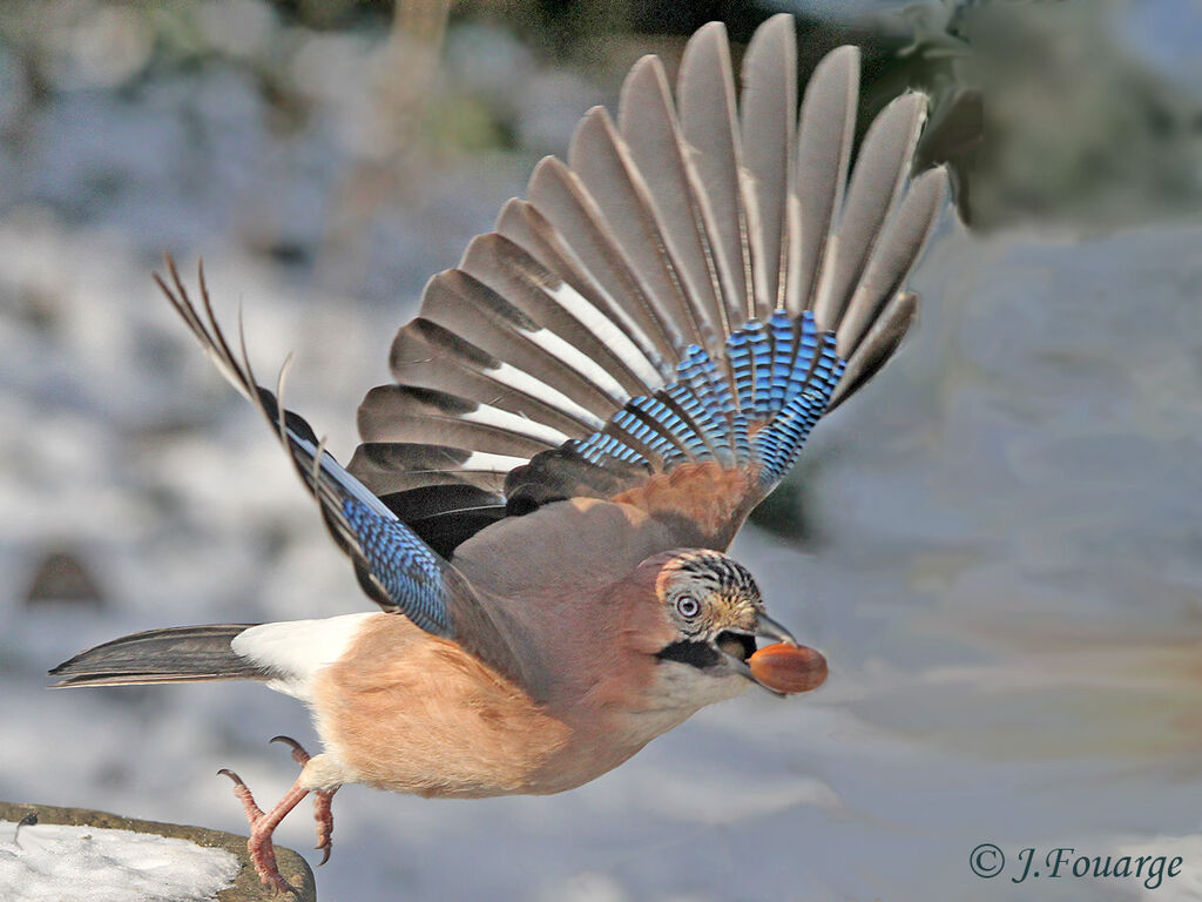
* **width (the brown acorn near x=789, y=667):** 1.4 cm
